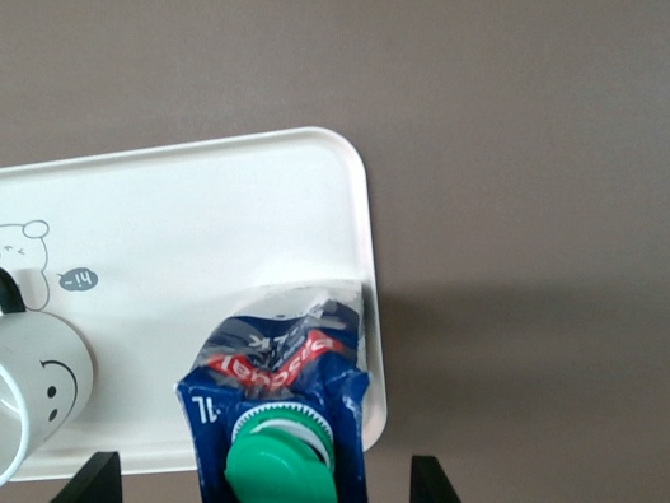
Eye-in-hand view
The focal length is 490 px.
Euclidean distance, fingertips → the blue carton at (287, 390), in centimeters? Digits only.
3
